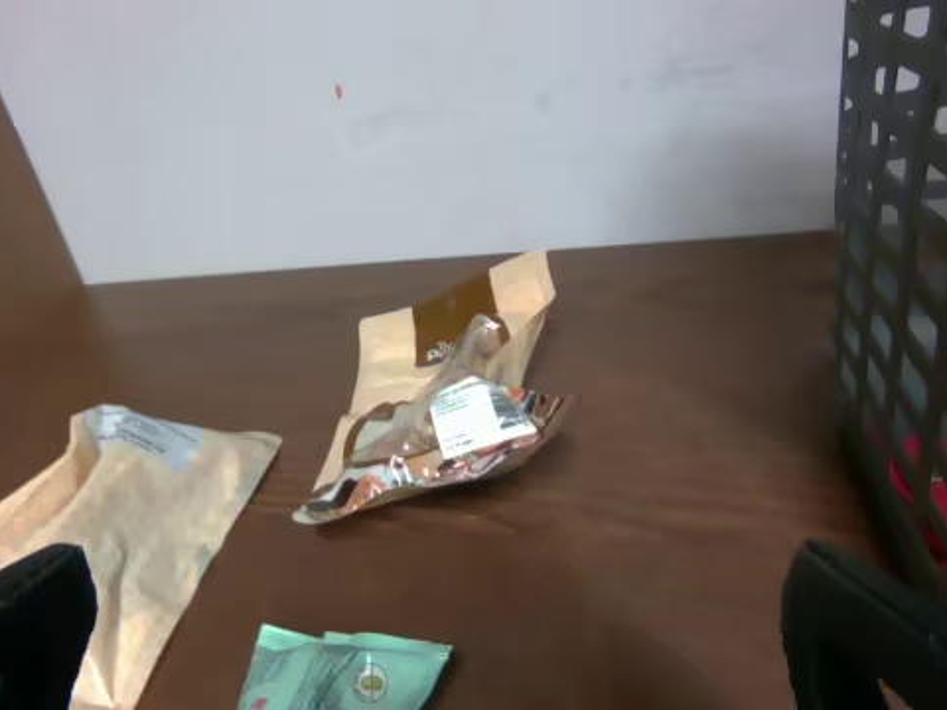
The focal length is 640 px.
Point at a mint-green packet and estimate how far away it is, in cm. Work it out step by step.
Location: (342, 671)
Endpoints: (251, 667), (442, 667)
Size in pixels = 442 - 251 = 191 px
Real size ~ 7.5 cm
Depth = focal length * real size / size in pixels = 640 * 7.5 / 191 = 25.1 cm
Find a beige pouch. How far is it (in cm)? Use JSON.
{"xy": [141, 496], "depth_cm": 34.8}
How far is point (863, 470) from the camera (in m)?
0.304
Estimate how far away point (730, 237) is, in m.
0.573
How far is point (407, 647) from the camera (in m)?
0.252
